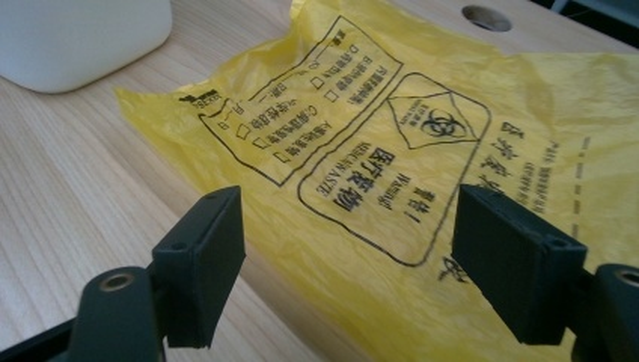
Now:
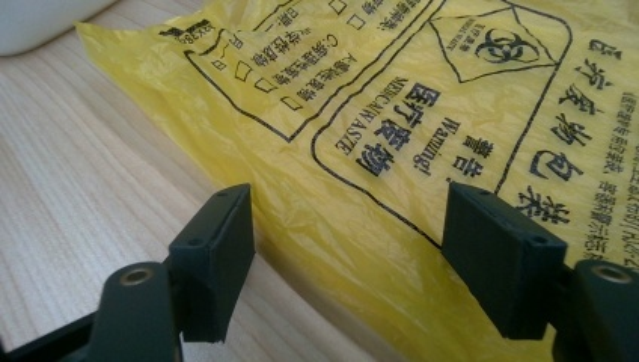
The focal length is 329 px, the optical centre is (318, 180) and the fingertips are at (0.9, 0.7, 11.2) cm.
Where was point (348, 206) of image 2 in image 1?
[326, 236]
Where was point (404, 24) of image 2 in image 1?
[368, 100]
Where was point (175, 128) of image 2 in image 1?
[191, 175]
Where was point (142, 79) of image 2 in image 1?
[166, 134]
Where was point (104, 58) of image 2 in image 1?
[135, 116]
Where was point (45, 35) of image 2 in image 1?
[88, 79]
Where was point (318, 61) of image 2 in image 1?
[301, 126]
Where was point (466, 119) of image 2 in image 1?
[415, 175]
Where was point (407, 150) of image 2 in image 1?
[372, 192]
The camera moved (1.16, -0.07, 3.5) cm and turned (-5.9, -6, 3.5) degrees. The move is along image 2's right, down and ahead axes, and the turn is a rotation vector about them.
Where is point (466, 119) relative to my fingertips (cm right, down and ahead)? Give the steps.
In image 1: (415, 175)
Lens distortion: small, but the shift is too small to rely on once the turn is undone
Depth by eye ≈ 11.4 cm
Right of the camera = (x - centre x) · depth / focal length = (466 - 318) · 11.4 / 329 = 5.1 cm
Down from the camera = (y - centre y) · depth / focal length = (119 - 180) · 11.4 / 329 = -2.1 cm
Offset = (right, down, depth) - fingertips = (5.1, -2.1, 11.4) - (0.9, 0.7, 11.2) = (4.2, -2.8, 0.2) cm
Between the fingers? no
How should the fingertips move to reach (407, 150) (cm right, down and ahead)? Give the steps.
In image 1: (372, 192)
Lens distortion: small
Corrected for the turn = (372, 192) rotated by (5.9, 6, -3.5) degrees = (408, 153)
Shift in y = 153 - 150 = 3 px, too small to triangulate
Depth by eye ≈ 10.5 cm
Right of the camera = (x - centre x) · depth / focal length = (407 - 318) · 10.5 / 329 = 2.8 cm
Down from the camera = (y - centre y) · depth / focal length = (150 - 180) · 10.5 / 329 = -1.0 cm
Offset = (right, down, depth) - fingertips = (2.8, -1.0, 10.5) - (0.9, 0.7, 11.2) = (1.9, -1.7, -0.7) cm
Between the fingers? maybe
